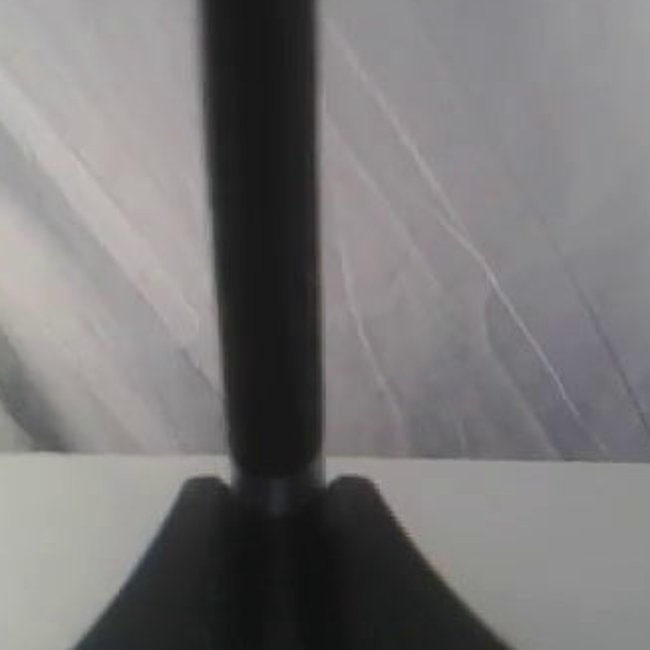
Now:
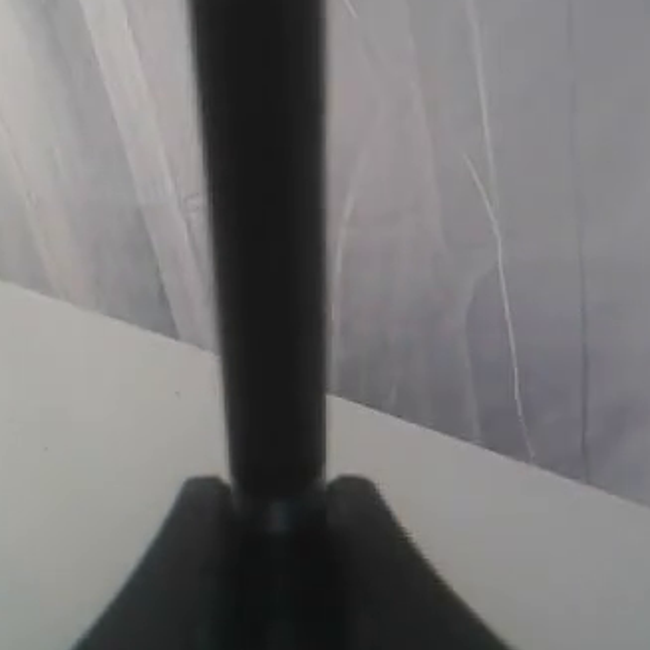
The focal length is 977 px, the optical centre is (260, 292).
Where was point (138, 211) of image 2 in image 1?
[180, 349]
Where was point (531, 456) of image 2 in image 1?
[602, 449]
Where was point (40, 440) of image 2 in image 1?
hidden
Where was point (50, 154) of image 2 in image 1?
[89, 326]
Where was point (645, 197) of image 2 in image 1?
[588, 185]
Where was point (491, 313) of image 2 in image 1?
[509, 331]
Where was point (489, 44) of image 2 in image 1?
[401, 103]
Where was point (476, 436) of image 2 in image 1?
[547, 448]
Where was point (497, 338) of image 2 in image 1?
[524, 352]
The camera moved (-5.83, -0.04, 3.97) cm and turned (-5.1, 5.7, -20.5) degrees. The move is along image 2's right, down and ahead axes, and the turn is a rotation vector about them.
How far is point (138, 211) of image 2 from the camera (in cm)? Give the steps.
Match in image 1: (180, 349)
Lens distortion: small
With the camera's turn undone = (180, 349) rotated by (5.1, -5.7, 20.5) degrees = (83, 214)
Parallax in x = 83 − 138 = -55 px
Pixels from centre = 83 − 260 = -177 px
Depth = (focal length × move right − pixels from centre × move ahead) / parallax = (977 × (-5.83) − (-177) × 3.97) / (-55) = (-5695.91 − (-702.69)) / (-55) = -4993.22 / (-55) = 90.8 cm
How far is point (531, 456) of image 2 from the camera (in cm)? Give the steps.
Match in image 1: (602, 449)
Lens distortion: small
With the camera's turn undone = (602, 449) rotated by (5.1, -5.7, 20.5) degrees = (436, 448)
Parallax in x = 436 − 531 = -95 px
Pixels from centre = 436 − 260 = 176 px
Depth = (focal length × move right − pixels from centre × move ahead) / parallax = (977 × (-5.83) − 176 × 3.97) / (-95) = (-5695.91 − 698.72) / (-95) = -6394.63 / (-95) = 67.3 cm
